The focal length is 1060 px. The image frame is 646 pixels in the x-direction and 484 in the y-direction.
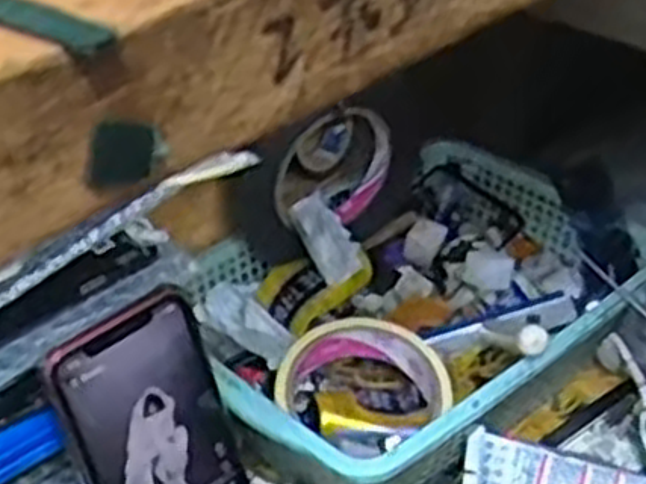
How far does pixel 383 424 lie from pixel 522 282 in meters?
0.148

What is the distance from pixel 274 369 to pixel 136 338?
0.396 feet

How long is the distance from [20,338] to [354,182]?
0.927 feet

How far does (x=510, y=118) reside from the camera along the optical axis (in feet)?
3.450

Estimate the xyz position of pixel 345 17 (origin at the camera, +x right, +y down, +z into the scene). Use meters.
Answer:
(0.002, -0.025, 0.117)

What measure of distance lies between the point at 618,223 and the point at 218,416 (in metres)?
0.276

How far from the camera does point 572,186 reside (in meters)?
0.649

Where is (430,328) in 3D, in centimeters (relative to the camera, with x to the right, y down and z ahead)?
(6.4, 5.2, 63.2)

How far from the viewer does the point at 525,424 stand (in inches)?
22.97

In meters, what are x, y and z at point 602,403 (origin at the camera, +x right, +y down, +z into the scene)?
(0.157, 0.091, 0.598)

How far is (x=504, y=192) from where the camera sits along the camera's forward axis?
0.679m

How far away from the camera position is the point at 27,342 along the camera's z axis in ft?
1.455

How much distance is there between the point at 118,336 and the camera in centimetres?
45.8

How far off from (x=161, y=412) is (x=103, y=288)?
0.062 metres

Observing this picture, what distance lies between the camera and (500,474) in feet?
1.714

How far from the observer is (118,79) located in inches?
3.89

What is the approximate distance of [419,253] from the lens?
0.668m

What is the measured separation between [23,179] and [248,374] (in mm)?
487
